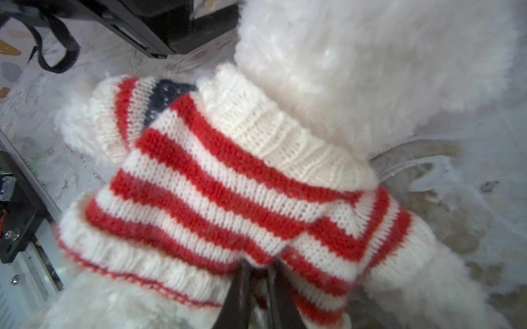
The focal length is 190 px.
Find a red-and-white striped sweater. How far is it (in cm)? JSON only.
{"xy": [229, 187], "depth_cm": 7.6}
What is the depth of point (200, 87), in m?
0.08
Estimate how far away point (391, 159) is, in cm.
12.7
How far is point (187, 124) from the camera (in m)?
0.08
